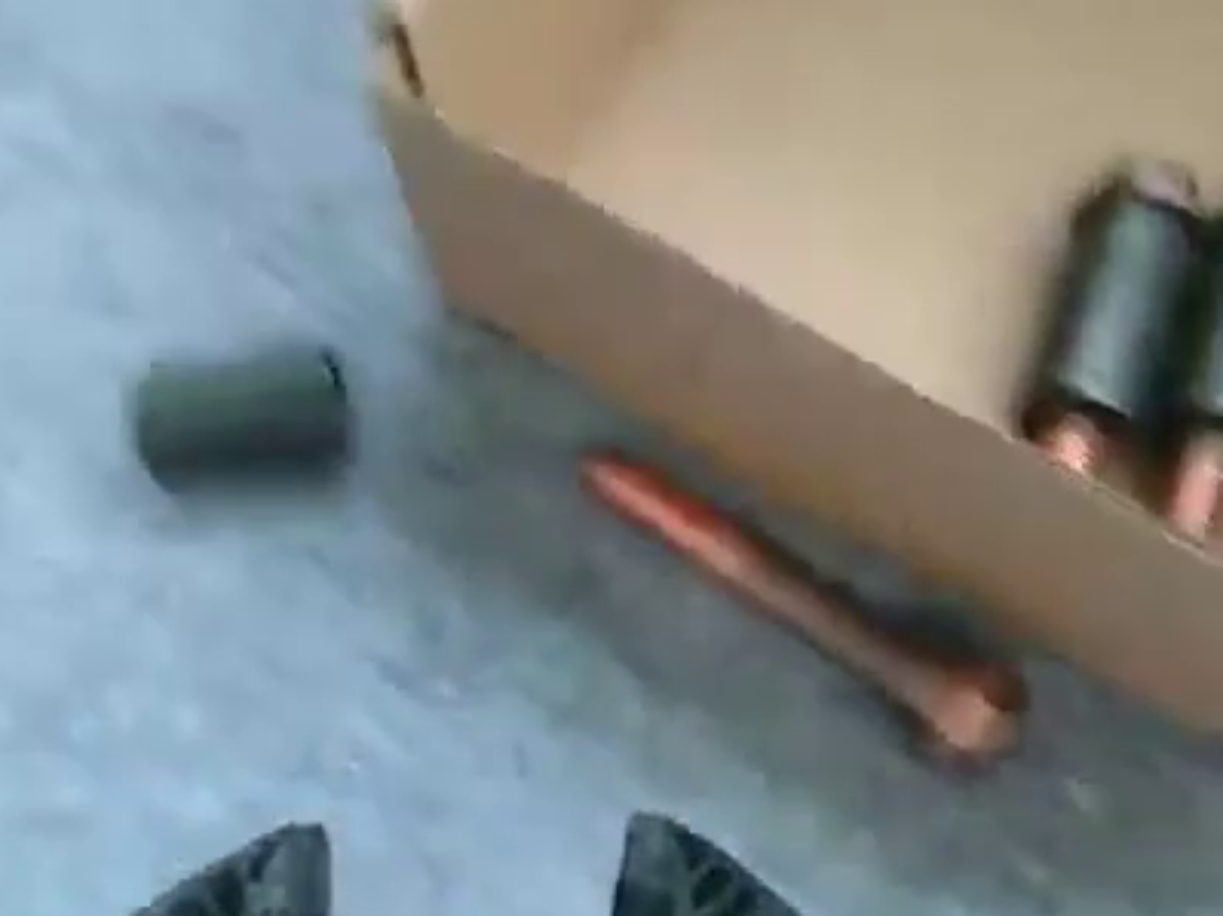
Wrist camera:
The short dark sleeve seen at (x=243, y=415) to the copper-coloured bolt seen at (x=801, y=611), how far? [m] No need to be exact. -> Around 0.10 meters, point to point.
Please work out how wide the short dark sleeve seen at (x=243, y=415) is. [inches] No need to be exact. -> Maybe 1 inch.
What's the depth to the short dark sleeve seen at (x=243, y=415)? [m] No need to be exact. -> Estimated at 0.23 meters.
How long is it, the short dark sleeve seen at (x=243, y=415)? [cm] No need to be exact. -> Best guess, 4 centimeters.
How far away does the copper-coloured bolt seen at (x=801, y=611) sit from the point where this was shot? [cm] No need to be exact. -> Roughly 21 centimeters.
